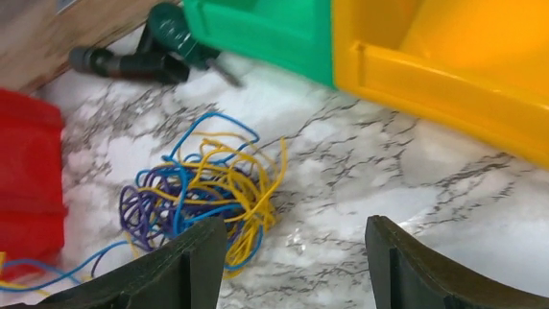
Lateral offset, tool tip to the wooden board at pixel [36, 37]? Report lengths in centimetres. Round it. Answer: 29 centimetres left.
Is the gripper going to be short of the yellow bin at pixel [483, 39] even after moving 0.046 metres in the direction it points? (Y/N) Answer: Y.
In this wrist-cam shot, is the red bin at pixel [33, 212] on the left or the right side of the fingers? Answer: Left.
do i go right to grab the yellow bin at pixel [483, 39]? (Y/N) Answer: Y.
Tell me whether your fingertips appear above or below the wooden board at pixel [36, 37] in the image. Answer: Below.
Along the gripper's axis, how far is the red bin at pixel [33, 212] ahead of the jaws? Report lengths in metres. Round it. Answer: 0.10 metres.
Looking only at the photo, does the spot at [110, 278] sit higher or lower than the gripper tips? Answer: Lower.
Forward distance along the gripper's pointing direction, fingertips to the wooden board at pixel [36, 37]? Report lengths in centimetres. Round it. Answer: 29 centimetres.
